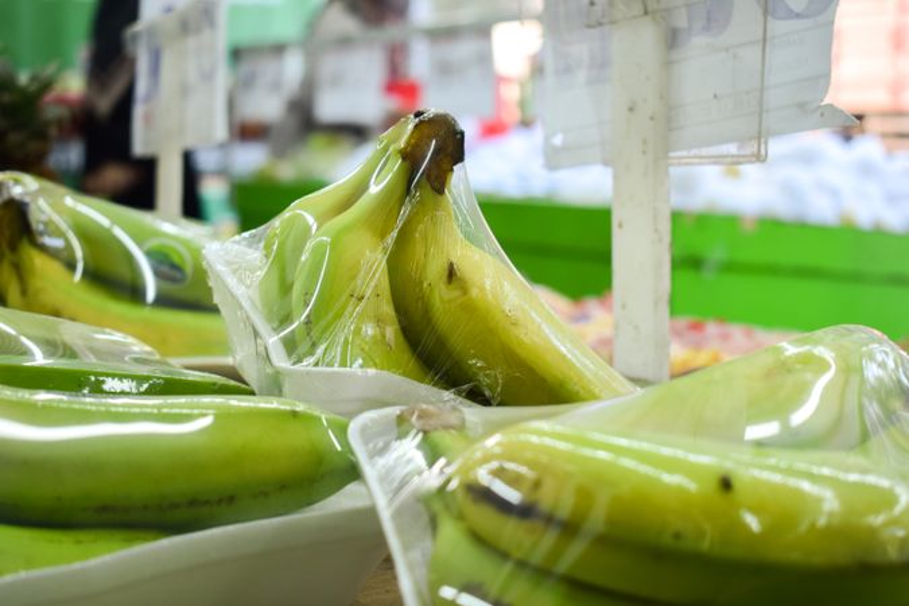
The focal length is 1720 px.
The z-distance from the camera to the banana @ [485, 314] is 30.3 in.
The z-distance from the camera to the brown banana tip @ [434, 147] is 32.2 in.
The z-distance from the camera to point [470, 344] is 30.4 in.
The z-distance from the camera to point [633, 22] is 35.2 in.
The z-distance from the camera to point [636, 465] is 22.6 in.
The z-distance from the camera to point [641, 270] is 35.8 in.
